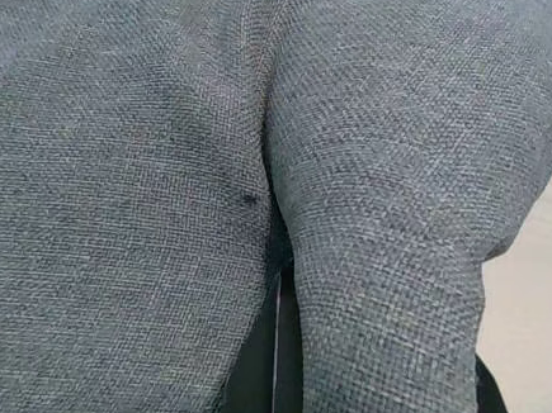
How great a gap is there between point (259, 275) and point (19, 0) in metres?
0.107

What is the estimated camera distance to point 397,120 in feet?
0.283

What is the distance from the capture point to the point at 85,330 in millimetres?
94

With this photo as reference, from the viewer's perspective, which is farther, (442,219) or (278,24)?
(278,24)

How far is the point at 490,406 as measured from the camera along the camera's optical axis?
2.44 inches

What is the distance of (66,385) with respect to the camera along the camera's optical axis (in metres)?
0.089

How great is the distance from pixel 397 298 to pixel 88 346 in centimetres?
5.7

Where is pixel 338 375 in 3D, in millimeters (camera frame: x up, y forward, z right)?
(-21, 65, 8)

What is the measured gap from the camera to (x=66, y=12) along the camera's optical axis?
0.134 m

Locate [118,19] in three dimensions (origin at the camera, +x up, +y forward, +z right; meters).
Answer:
(0.045, 0.125, -0.038)

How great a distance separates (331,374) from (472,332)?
0.063 ft

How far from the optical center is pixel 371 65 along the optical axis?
0.097 metres

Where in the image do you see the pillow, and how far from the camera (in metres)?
(88,221), 0.102 metres

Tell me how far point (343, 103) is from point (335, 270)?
34mm

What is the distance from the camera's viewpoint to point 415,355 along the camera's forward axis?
0.063 meters

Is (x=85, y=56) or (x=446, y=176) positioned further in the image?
(x=85, y=56)

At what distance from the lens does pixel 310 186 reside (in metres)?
0.087
